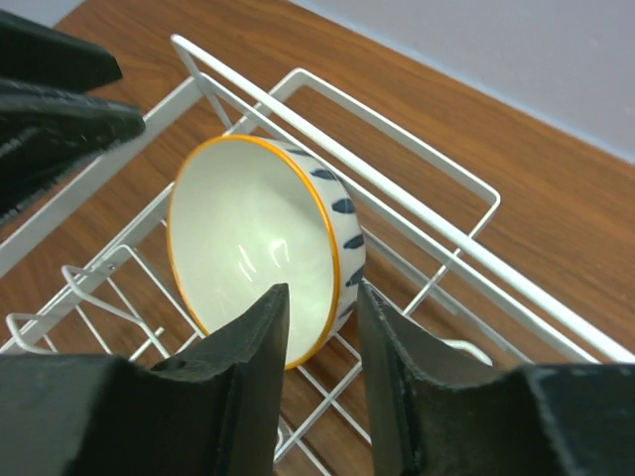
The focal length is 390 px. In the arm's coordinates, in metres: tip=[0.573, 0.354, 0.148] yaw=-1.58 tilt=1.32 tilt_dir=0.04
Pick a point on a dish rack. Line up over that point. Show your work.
Dish rack: pixel (30, 329)
Where the gripper would land: (324, 295)
Gap right in the picture ≈ -0.198 m
Gap up in the picture ≈ 0.006 m (measured in the arm's xy plane; from this camera angle, the point appears below the landing spot)
Picture right, in the arm's axes = (cos(yaw), sin(yaw)) = (cos(-1.58), sin(-1.58)) = (-0.009, -1.000)
Picture up, in the arm's axes = (-sin(yaw), cos(yaw)) = (1.000, -0.009)
Move = gap right × picture right + gap up × picture up = -0.198 × (-0.009, -1.000) + 0.006 × (1.000, -0.009) = (0.008, 0.198) m
New position = tip + move = (0.573, 0.354) + (0.008, 0.198) = (0.581, 0.552) m
Distance to move = √(0.008² + 0.198²) = 0.198 m
Already lined up (within 0.02 m)? 0.198 ≥ 0.02, so no
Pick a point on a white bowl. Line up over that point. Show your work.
White bowl: pixel (261, 217)
Where the gripper would land: (324, 295)
Gap right in the picture ≈ -0.039 m
Gap up in the picture ≈ 0.054 m
Picture right, in the arm's axes = (cos(yaw), sin(yaw)) = (cos(-1.58), sin(-1.58)) = (-0.009, -1.000)
Picture up, in the arm's axes = (-sin(yaw), cos(yaw)) = (1.000, -0.009)
Move = gap right × picture right + gap up × picture up = -0.039 × (-0.009, -1.000) + 0.054 × (1.000, -0.009) = (0.054, 0.039) m
New position = tip + move = (0.573, 0.354) + (0.054, 0.039) = (0.627, 0.393) m
Distance to move = √(0.054² + 0.039²) = 0.067 m
Already lined up (within 0.02 m)? 0.067 ≥ 0.02, so no
